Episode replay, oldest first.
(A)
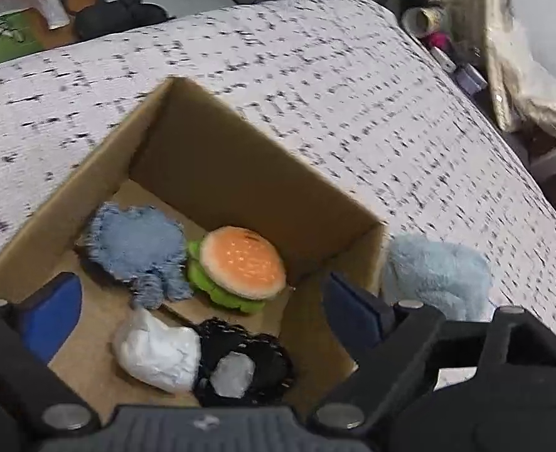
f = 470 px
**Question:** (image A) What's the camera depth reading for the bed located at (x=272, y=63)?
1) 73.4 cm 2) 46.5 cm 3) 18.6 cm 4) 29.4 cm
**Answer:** 2) 46.5 cm

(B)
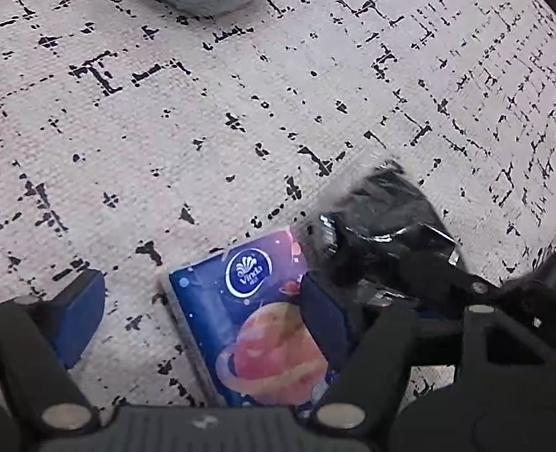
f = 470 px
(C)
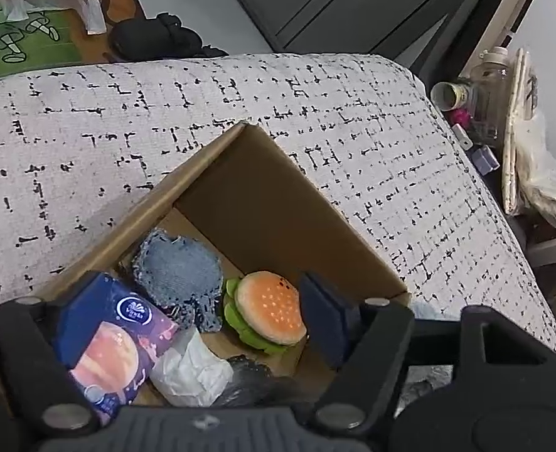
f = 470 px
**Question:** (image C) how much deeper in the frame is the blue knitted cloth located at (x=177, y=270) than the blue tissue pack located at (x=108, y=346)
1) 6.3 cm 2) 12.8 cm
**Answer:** 1) 6.3 cm

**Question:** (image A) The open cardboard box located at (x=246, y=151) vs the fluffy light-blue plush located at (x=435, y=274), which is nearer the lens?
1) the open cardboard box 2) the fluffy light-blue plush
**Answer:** 1) the open cardboard box

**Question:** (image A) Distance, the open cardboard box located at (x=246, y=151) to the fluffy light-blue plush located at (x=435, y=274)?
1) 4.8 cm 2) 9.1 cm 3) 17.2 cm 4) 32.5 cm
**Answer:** 3) 17.2 cm

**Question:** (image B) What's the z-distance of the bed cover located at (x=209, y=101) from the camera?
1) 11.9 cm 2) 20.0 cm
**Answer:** 2) 20.0 cm

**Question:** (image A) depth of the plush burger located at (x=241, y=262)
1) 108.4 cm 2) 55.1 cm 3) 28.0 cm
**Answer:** 3) 28.0 cm

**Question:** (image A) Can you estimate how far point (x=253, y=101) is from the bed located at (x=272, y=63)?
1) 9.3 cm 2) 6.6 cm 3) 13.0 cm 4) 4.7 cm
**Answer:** 2) 6.6 cm

